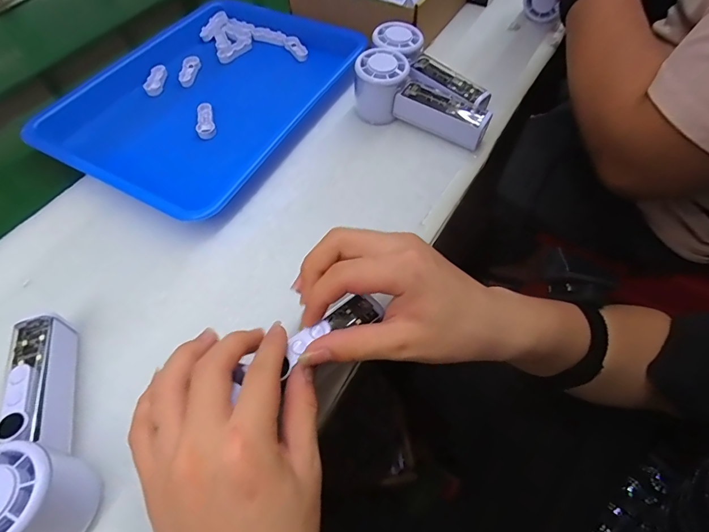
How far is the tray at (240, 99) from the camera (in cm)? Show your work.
Endpoints: (23, 139), (365, 38)
Physical span ≈ 42.3 cm
Span in pixels = √((365 − 23)² + (139 − 38)²) = 357 px
Focal length ≈ 390 px
Distance from the camera = focal length × physical span ÷ span in pixels = 390 × 42.3 ÷ 357 = 46.2 cm
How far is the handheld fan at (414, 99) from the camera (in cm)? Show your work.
Endpoints: (353, 77), (491, 113)
Physical span ≈ 15.4 cm
Span in pixels = √((491 − 353)² + (113 − 77)²) = 143 px
Distance from the camera = focal length × physical span ÷ span in pixels = 390 × 15.4 ÷ 143 = 42.0 cm
